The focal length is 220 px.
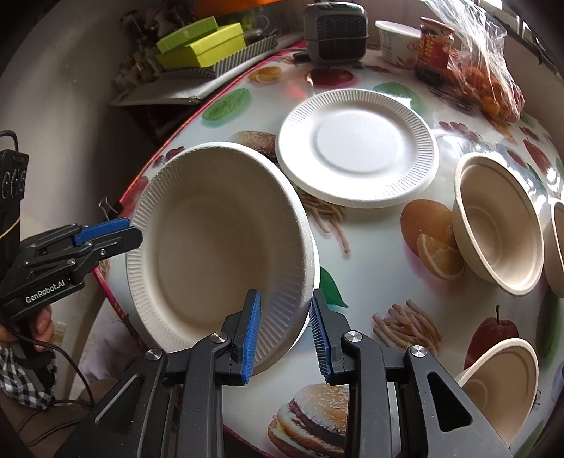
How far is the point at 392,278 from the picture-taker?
0.502 feet

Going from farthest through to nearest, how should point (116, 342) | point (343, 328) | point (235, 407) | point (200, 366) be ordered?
point (116, 342) → point (235, 407) → point (343, 328) → point (200, 366)

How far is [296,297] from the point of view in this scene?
114 millimetres

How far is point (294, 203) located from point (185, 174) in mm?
93

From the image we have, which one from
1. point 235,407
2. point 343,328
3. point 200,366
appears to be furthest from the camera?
point 235,407

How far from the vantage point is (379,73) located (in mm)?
273

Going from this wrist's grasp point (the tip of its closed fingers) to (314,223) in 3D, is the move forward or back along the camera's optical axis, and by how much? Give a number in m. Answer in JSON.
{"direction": "forward", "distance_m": 0.057}

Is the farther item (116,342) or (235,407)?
(116,342)

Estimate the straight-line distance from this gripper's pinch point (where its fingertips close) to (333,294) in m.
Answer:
0.049

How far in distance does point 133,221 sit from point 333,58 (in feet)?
1.326

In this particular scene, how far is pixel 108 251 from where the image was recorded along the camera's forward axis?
12.3cm

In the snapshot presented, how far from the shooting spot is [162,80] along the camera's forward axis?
1.650 feet

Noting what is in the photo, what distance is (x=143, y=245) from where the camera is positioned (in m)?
0.163

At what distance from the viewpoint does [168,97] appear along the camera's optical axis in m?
0.398

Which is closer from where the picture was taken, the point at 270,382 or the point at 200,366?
the point at 200,366

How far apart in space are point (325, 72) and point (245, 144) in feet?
0.716

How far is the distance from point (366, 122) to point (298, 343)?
238 mm

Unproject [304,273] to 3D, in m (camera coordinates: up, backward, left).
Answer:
(-0.018, -0.112, -0.012)

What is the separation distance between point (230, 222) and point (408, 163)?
0.176 metres

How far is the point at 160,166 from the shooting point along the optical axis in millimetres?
267

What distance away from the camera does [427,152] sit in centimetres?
17.1

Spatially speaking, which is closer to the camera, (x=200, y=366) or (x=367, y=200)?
(x=200, y=366)

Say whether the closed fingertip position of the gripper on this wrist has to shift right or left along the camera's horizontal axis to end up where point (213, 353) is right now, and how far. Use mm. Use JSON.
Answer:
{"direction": "left", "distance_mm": 26}

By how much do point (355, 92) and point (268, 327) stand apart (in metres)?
0.277

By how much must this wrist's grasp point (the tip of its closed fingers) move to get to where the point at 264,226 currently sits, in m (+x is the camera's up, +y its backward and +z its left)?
(0.044, -0.002, 0.011)

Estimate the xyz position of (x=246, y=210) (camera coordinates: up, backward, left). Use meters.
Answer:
(0.019, -0.138, 0.023)

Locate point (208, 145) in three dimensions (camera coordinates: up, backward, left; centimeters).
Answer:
(6.7, -13.7, 5.2)
